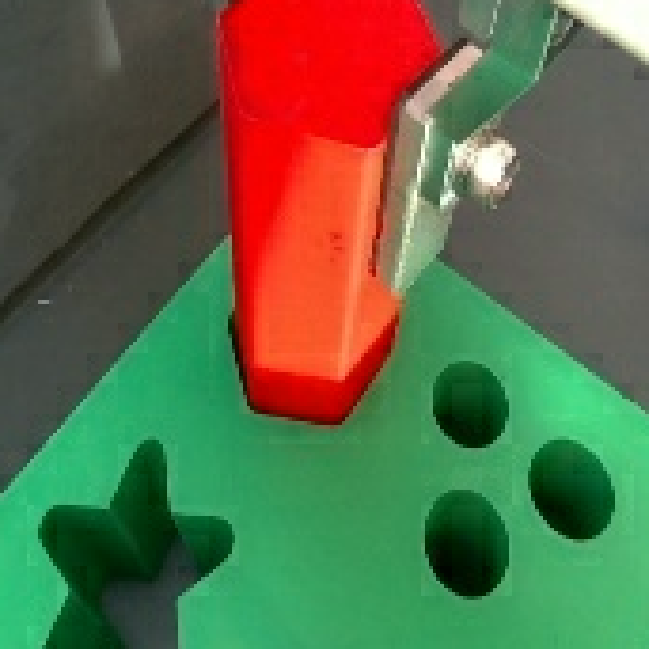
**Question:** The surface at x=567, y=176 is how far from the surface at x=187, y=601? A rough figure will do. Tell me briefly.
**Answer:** That's roughly 23 centimeters.

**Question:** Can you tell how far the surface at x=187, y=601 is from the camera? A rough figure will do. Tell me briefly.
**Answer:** About 16 centimeters.

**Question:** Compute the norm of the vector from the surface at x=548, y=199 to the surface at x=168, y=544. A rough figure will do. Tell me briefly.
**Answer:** They're about 20 centimeters apart.

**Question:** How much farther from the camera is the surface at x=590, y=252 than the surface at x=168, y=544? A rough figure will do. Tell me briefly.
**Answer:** The gap is 6 centimeters.

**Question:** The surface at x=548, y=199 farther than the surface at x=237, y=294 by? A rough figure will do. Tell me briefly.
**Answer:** Close to 12 centimeters.

